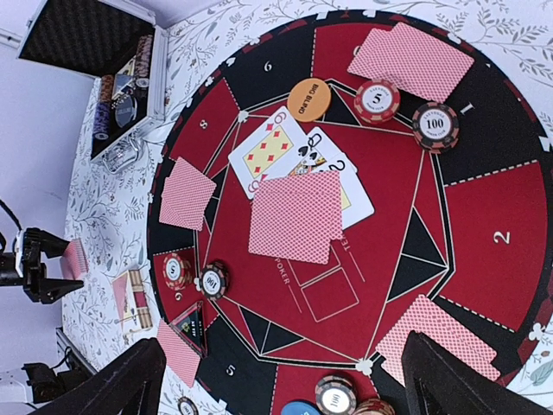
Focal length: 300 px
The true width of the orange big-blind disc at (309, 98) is 47 mm.
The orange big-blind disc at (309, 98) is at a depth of 282 mm.
